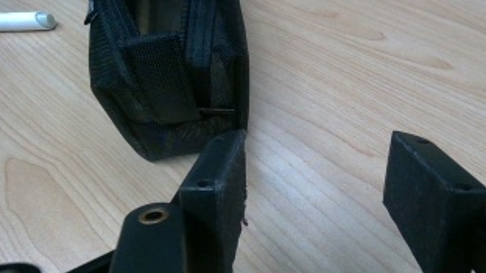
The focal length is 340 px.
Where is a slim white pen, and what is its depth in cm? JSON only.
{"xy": [11, 22], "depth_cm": 24.8}
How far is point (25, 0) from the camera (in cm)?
27.8
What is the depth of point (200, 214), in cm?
7.2
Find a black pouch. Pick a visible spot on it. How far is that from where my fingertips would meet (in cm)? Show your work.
Where the fingertips would meet: at (309, 163), depth ≈ 11.2 cm
Black pouch: at (170, 56), depth ≈ 11.2 cm
Forward = object depth − fingertip depth = 11.2 − 11.2 = 0.0 cm
Right of the fingertips ≈ -4.6 cm
Down from the fingertips ≈ -3.5 cm
Straight-line distance = √(forward² + right² + down²) = √(0.0² + (-4.6)² + (-3.5)²) = 5.8 cm
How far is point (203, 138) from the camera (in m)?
0.166
